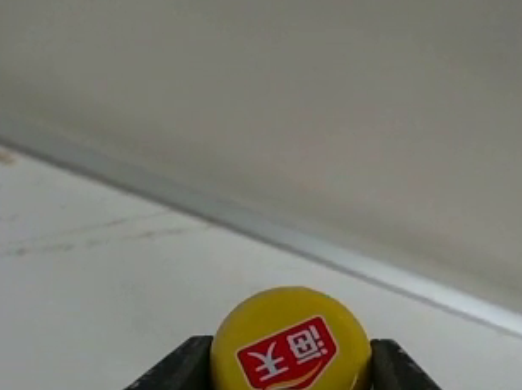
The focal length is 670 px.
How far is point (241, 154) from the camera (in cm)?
53.6
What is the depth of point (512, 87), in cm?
40.0
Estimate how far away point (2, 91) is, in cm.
56.1
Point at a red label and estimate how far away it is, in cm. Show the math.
Location: (285, 360)
Edges: (248, 379), (334, 341)
Size in pixels = sqrt((334 - 248)^2 + (379 - 341)^2) = 94 px
Actual size: about 1.8 cm
Distance = focal length * actual size / size in pixels = 670 * 1.8 / 94 = 12.8 cm
